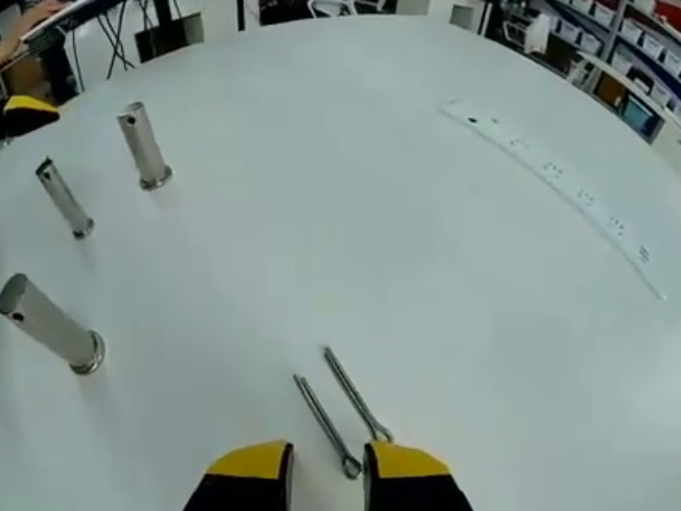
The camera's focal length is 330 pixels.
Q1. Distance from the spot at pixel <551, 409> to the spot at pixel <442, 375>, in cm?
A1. 6.9cm

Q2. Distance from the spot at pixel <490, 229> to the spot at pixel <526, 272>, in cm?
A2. 3.8cm

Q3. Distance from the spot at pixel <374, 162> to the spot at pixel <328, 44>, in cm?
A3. 33.5cm

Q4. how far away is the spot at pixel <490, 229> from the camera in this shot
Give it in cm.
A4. 20.8cm

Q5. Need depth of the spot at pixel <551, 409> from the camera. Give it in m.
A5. 0.134m

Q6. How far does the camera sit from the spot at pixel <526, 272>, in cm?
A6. 18.8cm

